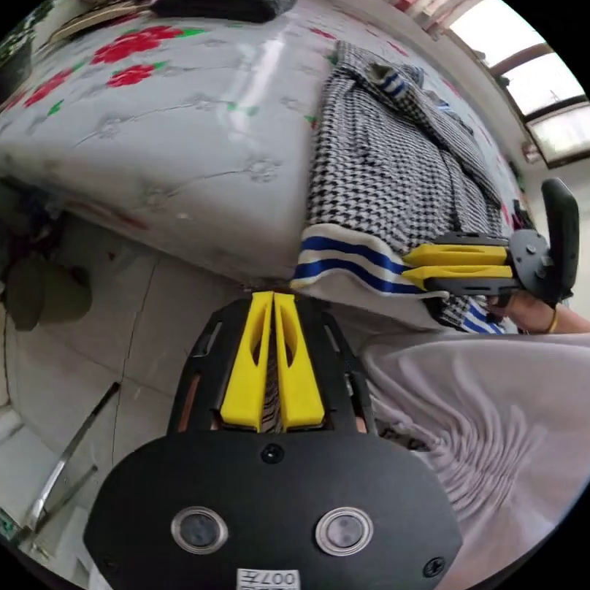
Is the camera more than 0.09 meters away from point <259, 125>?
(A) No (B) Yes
B
